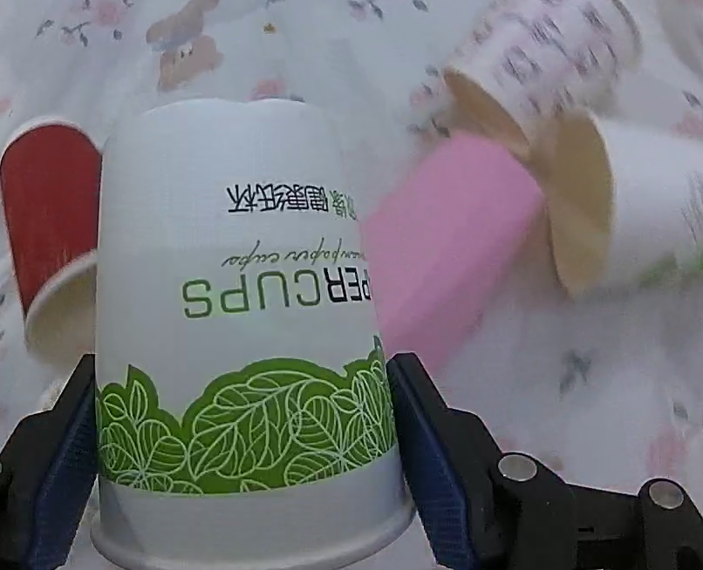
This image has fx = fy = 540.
Which is the closer of the two, the point at x=362, y=403 or the point at x=547, y=326? Tell me briefly.
Closer: the point at x=362, y=403

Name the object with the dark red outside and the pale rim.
It is a paper cup.

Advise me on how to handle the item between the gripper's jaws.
Grip it gently, because its thin paper wall can easily be crushed.

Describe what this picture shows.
A gripper holds an upside-down paper cup above a printed cloth, with several other cups and a pink object lying around it.

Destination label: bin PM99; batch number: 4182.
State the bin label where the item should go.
The item should go to bin PM99.

The point at x=232, y=160 closer than the floral bedsheet at x=665, y=433? Return a boolean.
True

From where this photo was taken, how far away is the point at x=304, y=247, in mm? Tell me briefly.
The camera is 90 mm from the point at x=304, y=247.

